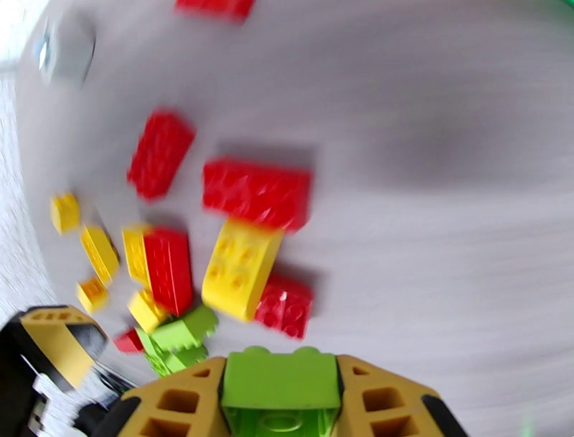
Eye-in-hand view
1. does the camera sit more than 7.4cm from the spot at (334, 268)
yep
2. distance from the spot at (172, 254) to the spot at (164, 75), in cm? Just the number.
13.4
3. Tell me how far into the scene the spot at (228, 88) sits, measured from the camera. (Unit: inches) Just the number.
6.8
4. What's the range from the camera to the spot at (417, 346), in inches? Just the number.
6.5
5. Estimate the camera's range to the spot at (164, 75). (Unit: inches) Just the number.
7.6
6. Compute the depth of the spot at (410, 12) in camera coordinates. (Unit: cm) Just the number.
11.3
